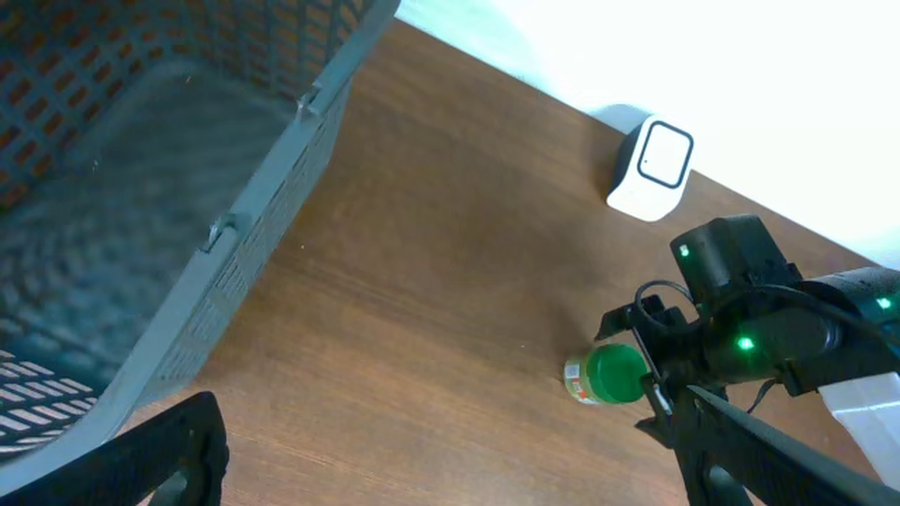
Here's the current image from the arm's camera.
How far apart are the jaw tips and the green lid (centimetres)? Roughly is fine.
43 cm.
